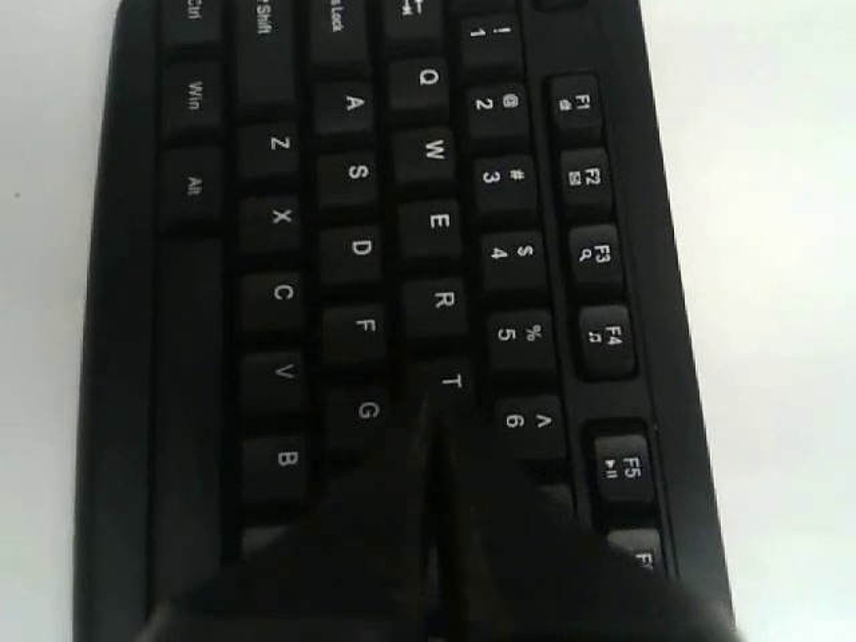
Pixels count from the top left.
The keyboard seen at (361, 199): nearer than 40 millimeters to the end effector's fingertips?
no

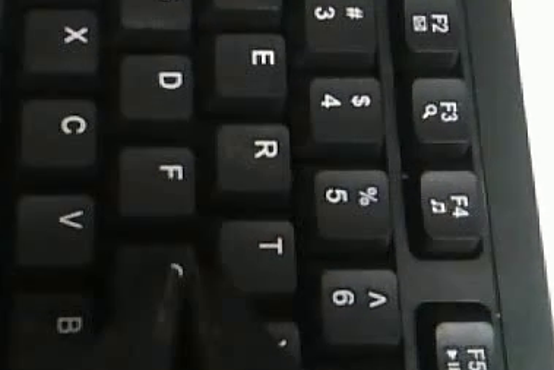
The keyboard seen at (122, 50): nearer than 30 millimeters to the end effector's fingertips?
no

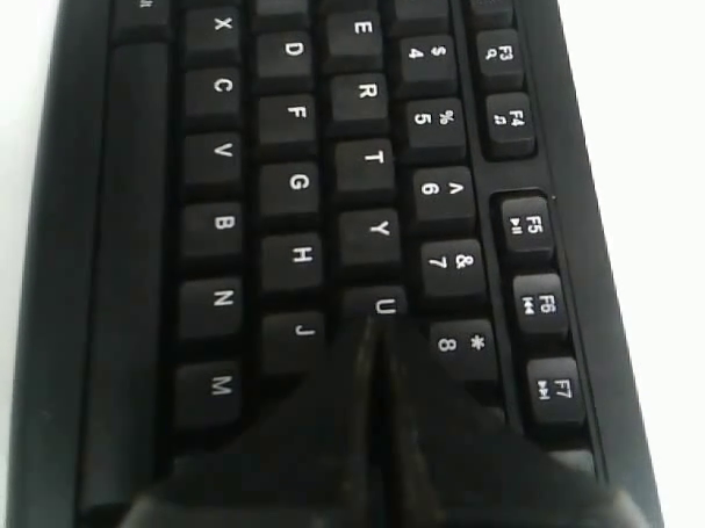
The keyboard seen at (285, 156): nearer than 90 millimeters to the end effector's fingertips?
yes

